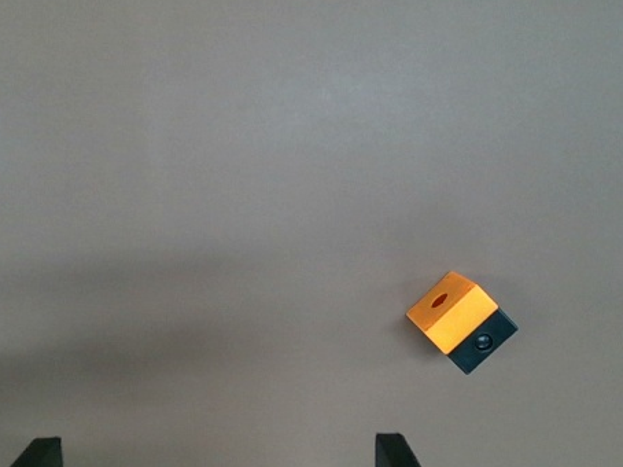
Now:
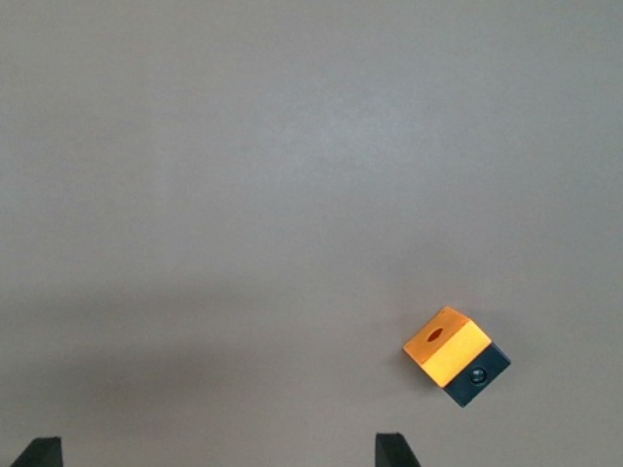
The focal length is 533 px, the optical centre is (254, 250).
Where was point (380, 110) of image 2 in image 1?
[384, 65]
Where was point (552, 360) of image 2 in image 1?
[560, 326]
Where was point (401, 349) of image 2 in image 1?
[404, 315]
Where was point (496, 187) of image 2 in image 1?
[505, 146]
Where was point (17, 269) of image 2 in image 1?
[6, 236]
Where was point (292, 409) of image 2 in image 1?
[293, 378]
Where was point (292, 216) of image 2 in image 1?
[292, 178]
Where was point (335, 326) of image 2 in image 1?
[336, 292]
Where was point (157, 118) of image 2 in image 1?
[148, 76]
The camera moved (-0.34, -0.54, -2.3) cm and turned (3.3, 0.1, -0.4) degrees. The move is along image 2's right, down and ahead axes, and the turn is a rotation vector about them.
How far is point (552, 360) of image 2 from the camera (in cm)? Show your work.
Same point in image 1: (560, 326)
Lens distortion: small
With the camera's turn undone = (560, 326) rotated by (-3.3, -0.1, 0.4) degrees = (561, 360)
Parallax in x = 561 − 552 = 9 px, too small to triangulate
Estimated depth ≈ 61.8 cm
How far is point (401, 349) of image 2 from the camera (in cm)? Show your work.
Same point in image 1: (404, 315)
Lens distortion: small
With the camera's turn undone = (404, 315) rotated by (-3.3, -0.1, 0.4) degrees = (404, 347)
Parallax in x = 404 − 401 = 3 px, too small to triangulate
Estimated depth ≈ 62.1 cm
